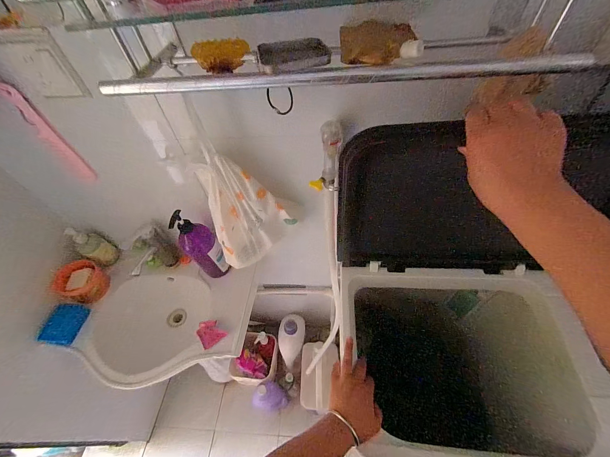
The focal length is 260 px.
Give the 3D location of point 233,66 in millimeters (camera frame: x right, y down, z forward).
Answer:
(-108, -243, 394)

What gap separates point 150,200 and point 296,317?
77.6 centimetres

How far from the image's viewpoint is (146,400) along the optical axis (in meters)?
1.286

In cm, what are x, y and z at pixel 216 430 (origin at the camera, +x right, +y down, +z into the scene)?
(-42.2, 95.5, 124.3)

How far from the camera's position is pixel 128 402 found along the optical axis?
4.049ft

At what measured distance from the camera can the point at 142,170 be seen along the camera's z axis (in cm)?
82.1

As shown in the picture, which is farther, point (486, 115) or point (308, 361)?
point (308, 361)

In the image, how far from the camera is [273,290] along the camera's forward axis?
112.4cm

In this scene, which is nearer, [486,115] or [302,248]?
[486,115]

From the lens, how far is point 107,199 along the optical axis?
826mm

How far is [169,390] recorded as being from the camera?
1352mm

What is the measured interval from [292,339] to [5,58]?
1.233 metres

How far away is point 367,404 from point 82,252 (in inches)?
36.81

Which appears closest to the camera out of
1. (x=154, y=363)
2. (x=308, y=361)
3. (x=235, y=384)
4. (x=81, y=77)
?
(x=81, y=77)

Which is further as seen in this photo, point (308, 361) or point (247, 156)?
point (308, 361)

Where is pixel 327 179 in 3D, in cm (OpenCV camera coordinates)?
(3.8, -8.4, 44.7)

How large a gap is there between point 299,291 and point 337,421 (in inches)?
27.04

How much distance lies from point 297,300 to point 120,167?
2.906ft

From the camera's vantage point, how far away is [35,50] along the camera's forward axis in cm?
44.6

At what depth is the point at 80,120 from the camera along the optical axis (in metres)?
0.599

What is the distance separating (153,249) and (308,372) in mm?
759

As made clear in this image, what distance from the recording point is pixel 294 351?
123.6cm

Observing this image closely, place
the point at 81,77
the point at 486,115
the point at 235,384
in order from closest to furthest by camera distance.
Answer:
the point at 486,115
the point at 81,77
the point at 235,384
